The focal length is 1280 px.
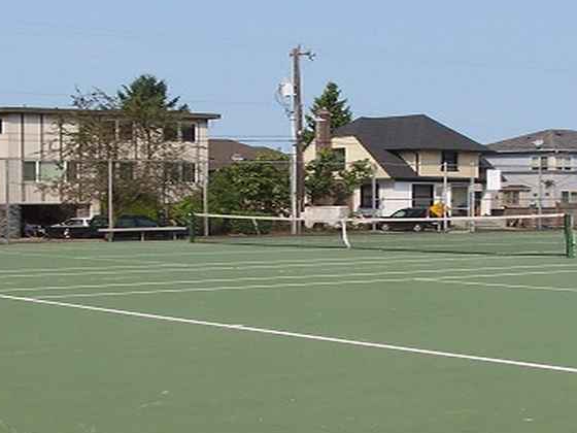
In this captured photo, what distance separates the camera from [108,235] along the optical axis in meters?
40.0

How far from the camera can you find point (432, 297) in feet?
56.5

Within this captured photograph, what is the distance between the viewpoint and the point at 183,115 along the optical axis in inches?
2317

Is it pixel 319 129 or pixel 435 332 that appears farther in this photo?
pixel 319 129

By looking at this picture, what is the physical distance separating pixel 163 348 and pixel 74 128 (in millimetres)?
44192

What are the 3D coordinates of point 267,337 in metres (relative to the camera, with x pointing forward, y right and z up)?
(12.37, -0.20, -1.17)

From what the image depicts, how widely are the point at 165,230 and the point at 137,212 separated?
16.6ft

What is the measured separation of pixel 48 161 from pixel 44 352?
4206 centimetres

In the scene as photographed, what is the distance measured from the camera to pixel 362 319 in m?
14.2

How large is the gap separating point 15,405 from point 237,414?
1532 millimetres

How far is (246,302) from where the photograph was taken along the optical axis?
16.4m

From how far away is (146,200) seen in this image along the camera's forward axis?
155 ft

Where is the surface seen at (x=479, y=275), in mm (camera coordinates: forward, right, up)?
(21749, 3267, -1012)

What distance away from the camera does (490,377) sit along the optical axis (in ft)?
31.6

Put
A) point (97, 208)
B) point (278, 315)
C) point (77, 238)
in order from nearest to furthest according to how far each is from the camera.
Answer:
point (278, 315) < point (77, 238) < point (97, 208)

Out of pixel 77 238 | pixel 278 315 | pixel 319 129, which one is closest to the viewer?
pixel 278 315

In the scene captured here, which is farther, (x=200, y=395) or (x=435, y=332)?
(x=435, y=332)

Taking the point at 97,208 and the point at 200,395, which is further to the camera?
the point at 97,208

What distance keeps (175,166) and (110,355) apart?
38268mm

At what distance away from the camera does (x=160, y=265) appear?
2587cm

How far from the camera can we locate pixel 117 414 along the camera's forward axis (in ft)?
26.5

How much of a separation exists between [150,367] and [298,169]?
135ft

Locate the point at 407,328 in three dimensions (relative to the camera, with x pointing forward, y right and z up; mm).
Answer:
(13224, 1237, -1162)
